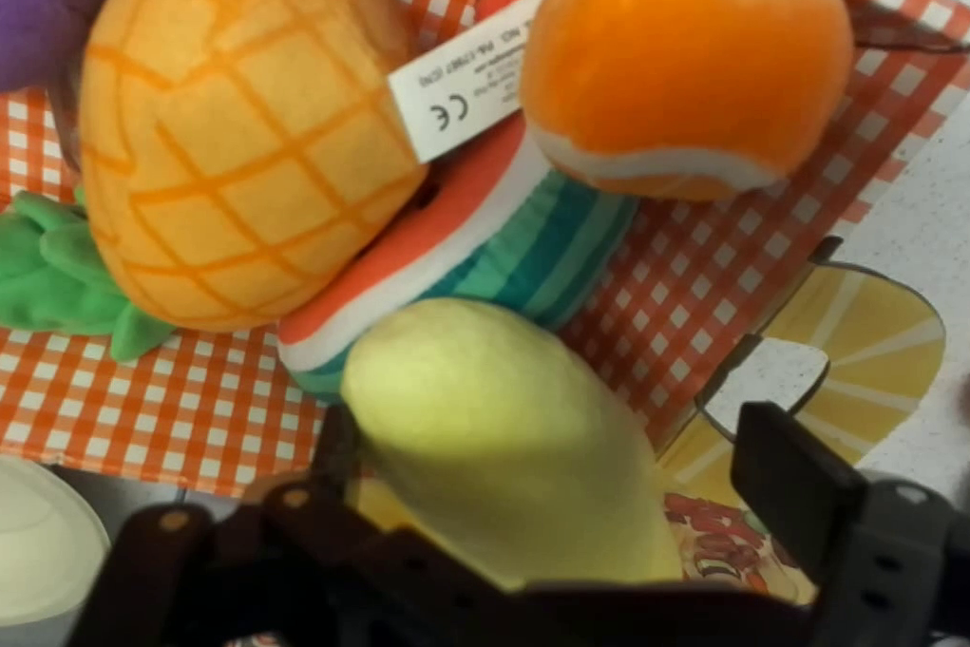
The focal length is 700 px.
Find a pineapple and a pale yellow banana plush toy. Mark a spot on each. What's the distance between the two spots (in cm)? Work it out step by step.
Pineapple: pixel (243, 168), depth ≈ 14.0 cm
Pale yellow banana plush toy: pixel (500, 416), depth ≈ 13.6 cm
Offset in the image plane ≈ 7.1 cm
Depth offset = 14.0 − 13.6 = 0.4 cm
Distance = √(offset in the image plane² + depth offset²) = √(7.1² + 0.4²) = 7.1 cm
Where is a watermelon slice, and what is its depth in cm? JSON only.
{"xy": [462, 254], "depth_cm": 14.9}
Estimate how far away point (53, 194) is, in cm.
24.1
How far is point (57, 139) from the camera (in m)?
0.215
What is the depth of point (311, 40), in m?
0.137
